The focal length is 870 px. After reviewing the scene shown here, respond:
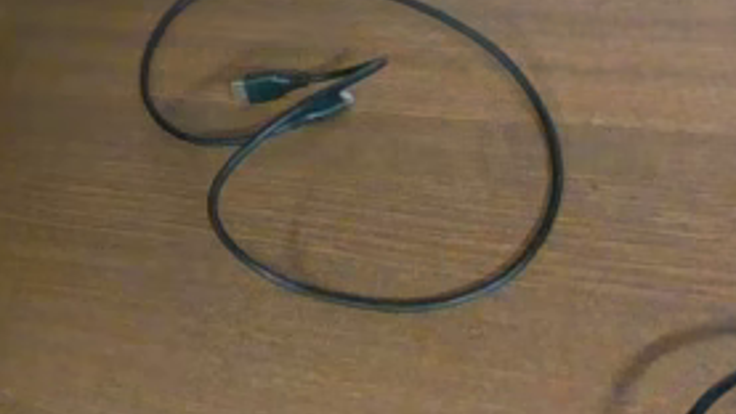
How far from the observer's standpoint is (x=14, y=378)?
53.7 centimetres

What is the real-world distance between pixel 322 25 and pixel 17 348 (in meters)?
0.308

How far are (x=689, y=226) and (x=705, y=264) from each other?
23 millimetres

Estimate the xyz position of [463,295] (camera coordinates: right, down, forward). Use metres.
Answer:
(0.052, 0.051, 0.519)

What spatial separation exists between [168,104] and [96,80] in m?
0.067

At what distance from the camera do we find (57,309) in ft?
1.815

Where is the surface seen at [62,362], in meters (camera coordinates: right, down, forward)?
(-0.198, 0.102, 0.537)

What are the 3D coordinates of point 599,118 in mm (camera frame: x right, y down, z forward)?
(134, -54, 554)

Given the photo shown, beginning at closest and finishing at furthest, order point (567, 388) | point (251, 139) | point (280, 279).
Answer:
point (567, 388) < point (280, 279) < point (251, 139)

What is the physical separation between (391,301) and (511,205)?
0.091m

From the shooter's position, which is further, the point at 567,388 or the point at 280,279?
the point at 280,279

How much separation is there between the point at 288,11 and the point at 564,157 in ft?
0.717

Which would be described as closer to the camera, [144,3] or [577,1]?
[577,1]

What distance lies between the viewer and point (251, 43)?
0.618 m

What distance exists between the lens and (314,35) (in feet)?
2.007

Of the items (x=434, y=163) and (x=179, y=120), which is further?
(x=179, y=120)

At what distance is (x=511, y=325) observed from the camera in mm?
511

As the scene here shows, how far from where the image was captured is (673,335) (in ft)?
1.632

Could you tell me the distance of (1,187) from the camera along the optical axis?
0.601 m

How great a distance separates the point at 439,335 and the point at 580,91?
0.177 meters

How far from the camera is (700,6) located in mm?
576

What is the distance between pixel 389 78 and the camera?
1.930 feet

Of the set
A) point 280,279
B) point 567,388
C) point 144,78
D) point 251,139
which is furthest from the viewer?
point 144,78
